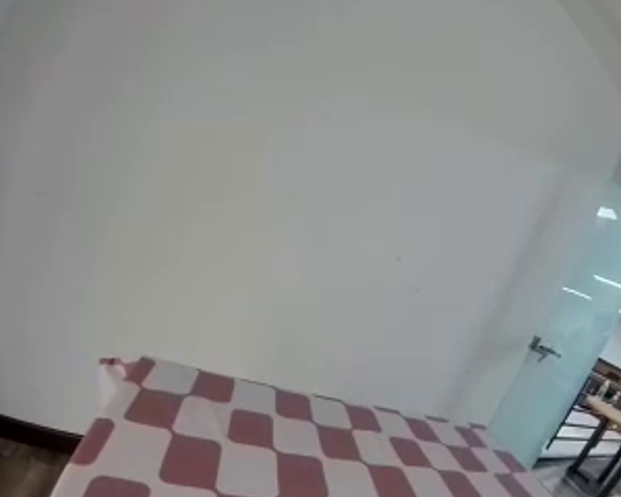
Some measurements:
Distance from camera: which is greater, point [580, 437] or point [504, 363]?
Point [580, 437]
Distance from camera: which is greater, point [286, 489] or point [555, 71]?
Point [555, 71]
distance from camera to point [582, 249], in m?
Around 1.27 m
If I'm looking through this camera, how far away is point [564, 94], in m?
Around 1.18 m
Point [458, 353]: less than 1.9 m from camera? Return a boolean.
True
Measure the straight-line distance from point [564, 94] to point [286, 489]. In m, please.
Around 1.80 m
